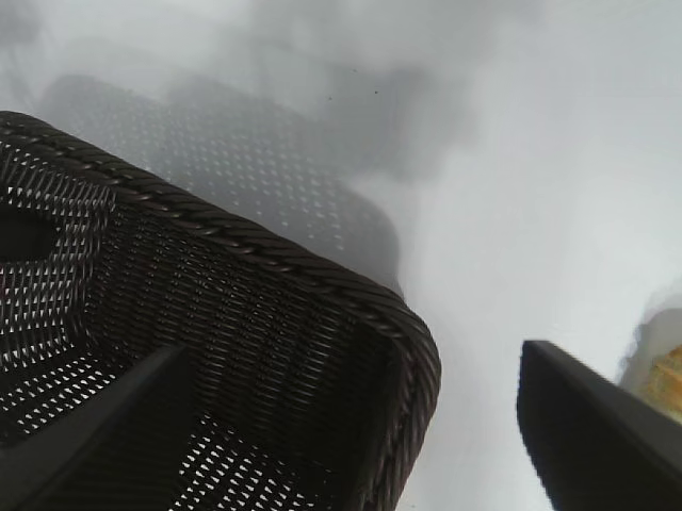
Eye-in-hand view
i need the depth for the point at [167, 279]
Report lengths in centimetres. Return JSON.

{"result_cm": 39}

Estimate the distance between the camera and the point at [438, 291]. Report lengths in centimetres. Return JSON.

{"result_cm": 34}

Can you tell me whether the point at [203, 142] or the point at [658, 325] is closer to the camera? Return JSON.

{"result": "point at [658, 325]"}

How far into the scene is the point at [583, 52], counting from the camera? Report lengths in centimetres. Return JSON.

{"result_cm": 32}

What's the straight distance from the point at [438, 291] over to the point at [167, 279]? Report lengths in centimetres. Return JSON.

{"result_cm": 19}

The point at [192, 467] is how far from the camera? Report lengths in centimetres. Return JSON.

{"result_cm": 35}

